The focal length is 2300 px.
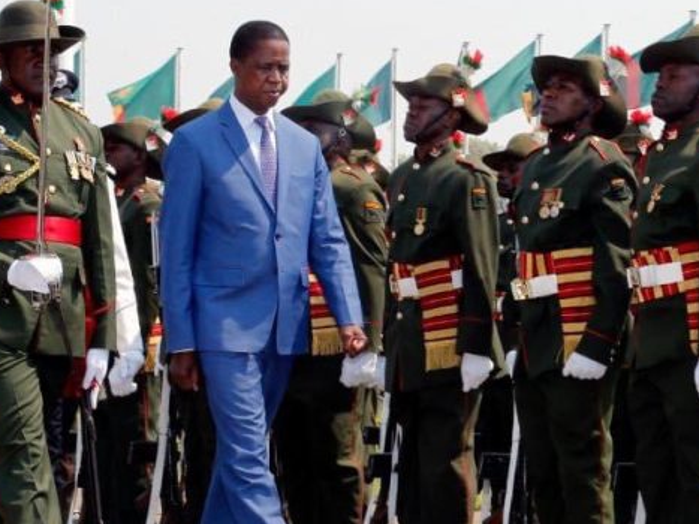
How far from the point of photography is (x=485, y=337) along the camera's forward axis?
9.81 m

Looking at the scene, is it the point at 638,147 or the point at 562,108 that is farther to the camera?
the point at 638,147

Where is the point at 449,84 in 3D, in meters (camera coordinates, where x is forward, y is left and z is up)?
(10.22, -0.44, 0.79)

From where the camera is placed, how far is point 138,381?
12.4 metres

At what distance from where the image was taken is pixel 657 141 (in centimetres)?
899

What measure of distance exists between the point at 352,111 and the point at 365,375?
8.92 ft

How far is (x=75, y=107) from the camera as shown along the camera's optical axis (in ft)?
30.3

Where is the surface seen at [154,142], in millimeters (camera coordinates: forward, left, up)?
(12804, 1086, 664)

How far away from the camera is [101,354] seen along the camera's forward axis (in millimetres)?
8991

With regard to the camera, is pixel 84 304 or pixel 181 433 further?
pixel 181 433

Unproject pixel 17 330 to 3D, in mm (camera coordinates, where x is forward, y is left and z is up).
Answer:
(8583, 1246, -255)

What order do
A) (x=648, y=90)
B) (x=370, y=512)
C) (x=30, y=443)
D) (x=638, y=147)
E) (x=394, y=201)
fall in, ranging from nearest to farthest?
1. (x=30, y=443)
2. (x=394, y=201)
3. (x=638, y=147)
4. (x=370, y=512)
5. (x=648, y=90)

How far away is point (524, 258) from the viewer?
9651mm

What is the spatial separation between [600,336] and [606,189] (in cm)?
61

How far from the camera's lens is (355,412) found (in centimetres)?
1080

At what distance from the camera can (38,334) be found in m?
8.66

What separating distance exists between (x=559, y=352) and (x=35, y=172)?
2.26m

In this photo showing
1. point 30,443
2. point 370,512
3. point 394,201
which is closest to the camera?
point 30,443

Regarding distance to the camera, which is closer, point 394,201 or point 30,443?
point 30,443

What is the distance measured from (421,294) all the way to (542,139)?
4083 mm

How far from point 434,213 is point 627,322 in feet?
3.19

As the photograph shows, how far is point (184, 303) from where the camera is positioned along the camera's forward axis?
9067 millimetres

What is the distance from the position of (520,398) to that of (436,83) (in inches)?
58.7
